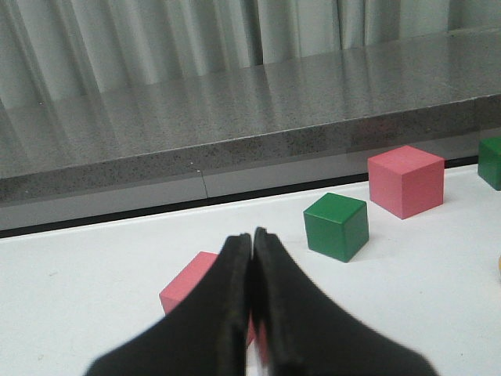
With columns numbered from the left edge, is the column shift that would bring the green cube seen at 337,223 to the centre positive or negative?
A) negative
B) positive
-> A
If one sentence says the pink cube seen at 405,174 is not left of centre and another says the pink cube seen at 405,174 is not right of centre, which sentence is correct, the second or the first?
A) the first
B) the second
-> A
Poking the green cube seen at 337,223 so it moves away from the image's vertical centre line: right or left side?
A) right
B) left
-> B
